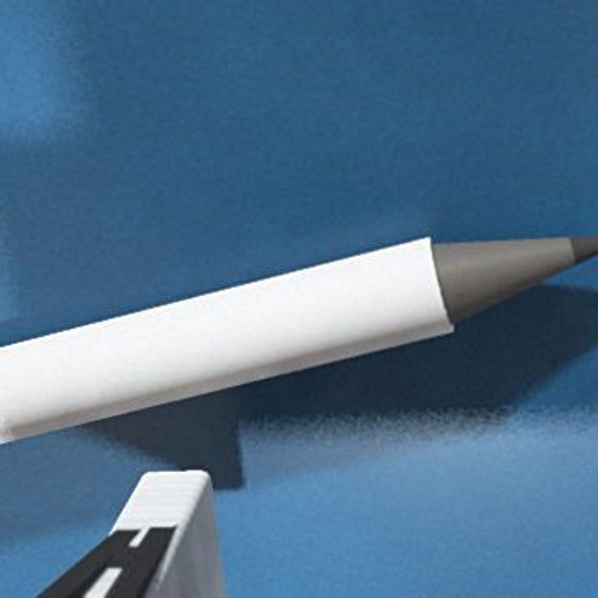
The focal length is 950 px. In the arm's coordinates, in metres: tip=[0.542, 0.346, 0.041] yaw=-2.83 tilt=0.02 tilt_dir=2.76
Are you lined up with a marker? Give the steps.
Marker: at (223, 339)
Where the gripper would land: (459, 452)
Error right in the image ≈ -0.030 m
Error up in the image ≈ 0.024 m
Image right, in the arm's axes = (cos(yaw), sin(yaw)) = (cos(-2.83), sin(-2.83)) = (-0.952, -0.307)
Image up, in the arm's axes = (-sin(yaw), cos(yaw)) = (0.307, -0.952)
Move = error right × image right + error up × image up = -0.030 × (-0.952, -0.307) + 0.024 × (0.307, -0.952) = (0.036, -0.014) m
New position = tip + move = (0.542, 0.346) + (0.036, -0.014) = (0.578, 0.332) m
Distance to move = √(0.036² + (-0.014)²) = 0.039 m
Lined up (within 0.02 m)? 0.039 ≥ 0.02, so no
